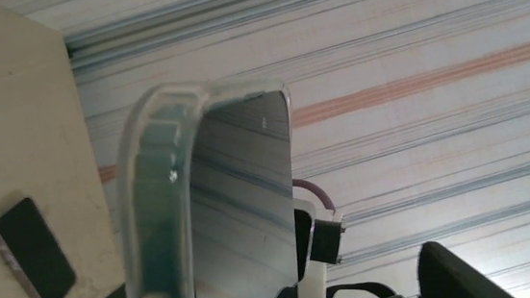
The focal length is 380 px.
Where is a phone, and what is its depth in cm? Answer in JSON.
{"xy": [25, 241], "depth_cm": 46.9}
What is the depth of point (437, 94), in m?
0.754
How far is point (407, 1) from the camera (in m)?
0.757
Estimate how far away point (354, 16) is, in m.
0.758
